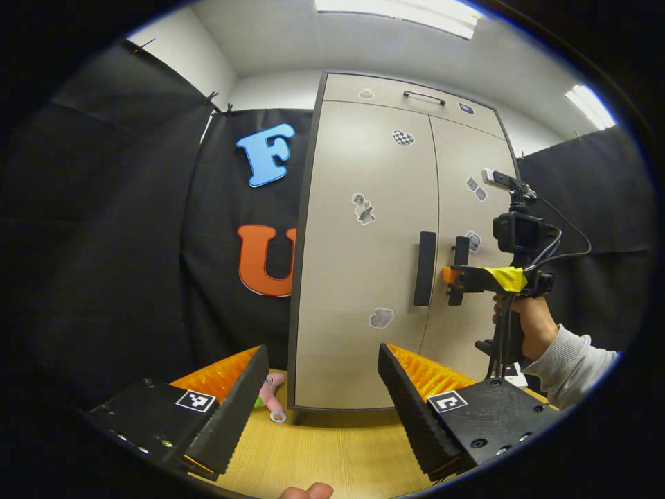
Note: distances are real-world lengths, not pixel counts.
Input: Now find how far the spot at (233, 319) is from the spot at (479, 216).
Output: 874 millimetres.
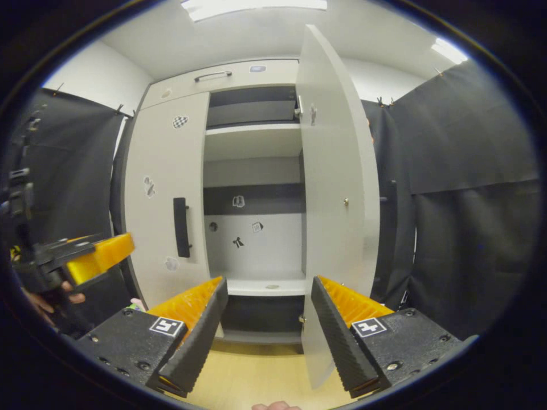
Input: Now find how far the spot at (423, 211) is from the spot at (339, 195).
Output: 1038 millimetres.
